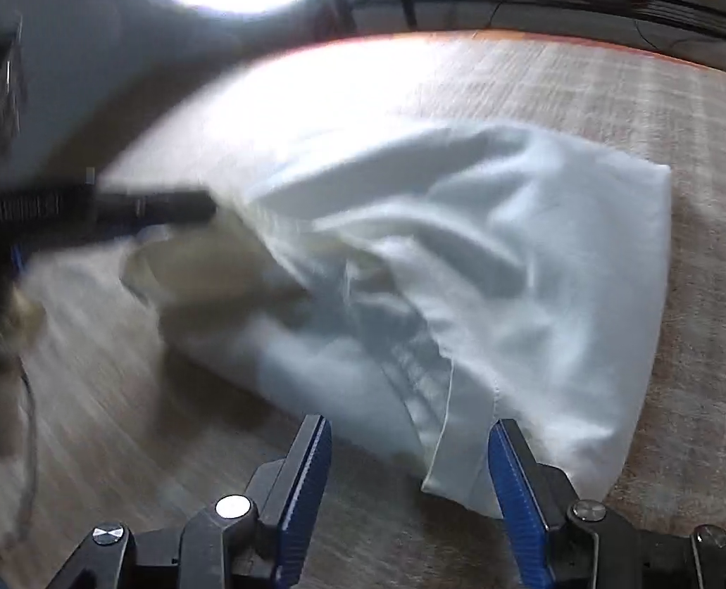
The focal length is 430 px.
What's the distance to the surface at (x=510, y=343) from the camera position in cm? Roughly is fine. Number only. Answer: 15
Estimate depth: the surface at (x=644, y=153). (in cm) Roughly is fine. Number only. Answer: 22
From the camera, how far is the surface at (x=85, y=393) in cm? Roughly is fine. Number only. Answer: 24
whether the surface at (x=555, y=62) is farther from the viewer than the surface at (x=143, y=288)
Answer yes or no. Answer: Yes
